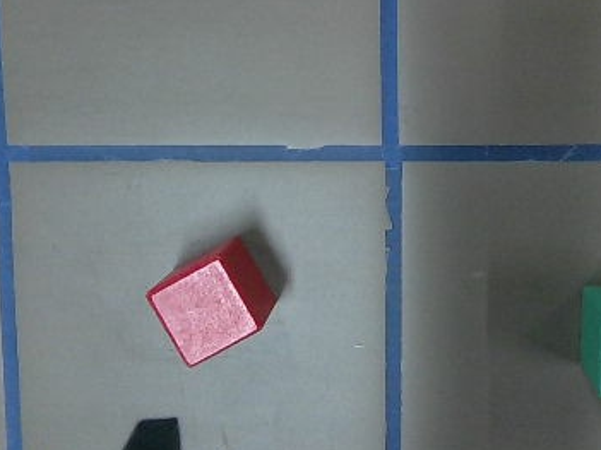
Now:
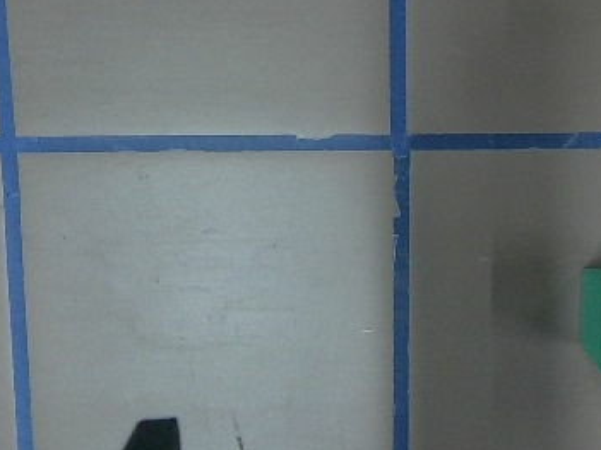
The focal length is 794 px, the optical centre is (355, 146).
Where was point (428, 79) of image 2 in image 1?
[421, 89]
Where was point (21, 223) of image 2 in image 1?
[12, 232]
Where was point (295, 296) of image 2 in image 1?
[285, 310]
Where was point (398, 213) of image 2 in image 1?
[389, 225]
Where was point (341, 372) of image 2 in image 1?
[332, 388]
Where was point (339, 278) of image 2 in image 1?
[330, 291]
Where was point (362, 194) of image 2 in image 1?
[352, 206]
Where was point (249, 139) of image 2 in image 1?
[238, 149]
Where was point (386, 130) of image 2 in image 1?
[377, 141]
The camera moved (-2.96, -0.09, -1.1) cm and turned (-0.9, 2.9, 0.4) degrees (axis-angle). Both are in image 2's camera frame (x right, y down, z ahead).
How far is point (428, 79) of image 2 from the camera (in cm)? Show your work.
Same point in image 1: (421, 89)
Lens distortion: small
Without the rotation = (421, 89) rotated by (0.9, -2.9, -0.4) degrees = (380, 76)
Parallax in x = 380 − 428 = -48 px
Pixels from centre = 380 − 355 = 25 px
Depth = (focal length × move right − pixels from centre × move ahead) ÷ parallax = (794 × (-2.96) − 25 × (-1.1)) ÷ (-48) = (-2350.24 − (-27.5)) ÷ (-48) = -2322.74 ÷ (-48) = 48.4 cm
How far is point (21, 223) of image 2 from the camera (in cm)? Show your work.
Same point in image 1: (12, 232)
Lens distortion: small
Without the rotation = (12, 232) rotated by (0.9, -2.9, -0.4) degrees = (-36, 224)
Parallax in x = -36 − 21 = -57 px
Pixels from centre = -36 − 355 = -391 px
Depth = (focal length × move right − pixels from centre × move ahead) ÷ parallax = (794 × (-2.96) − (-391) × (-1.1)) ÷ (-57) = (-2350.24 − 430.1) ÷ (-57) = -2780.34 ÷ (-57) = 48.8 cm
